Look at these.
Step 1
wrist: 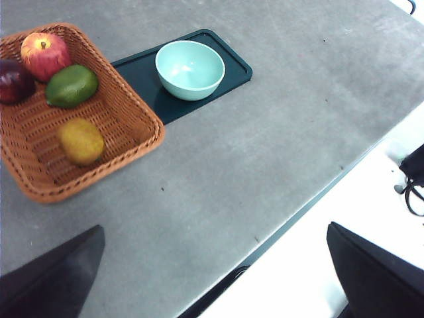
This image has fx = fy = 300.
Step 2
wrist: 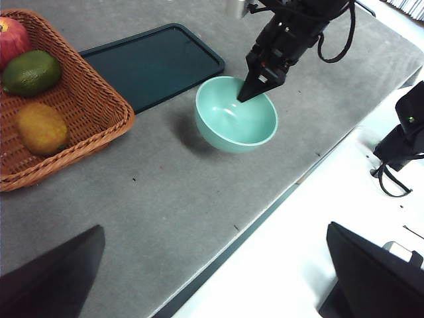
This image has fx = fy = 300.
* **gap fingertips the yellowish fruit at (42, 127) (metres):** 0.335
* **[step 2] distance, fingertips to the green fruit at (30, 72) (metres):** 0.415
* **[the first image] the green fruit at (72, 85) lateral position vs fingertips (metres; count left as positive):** +0.215
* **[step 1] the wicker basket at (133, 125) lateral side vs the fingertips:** left
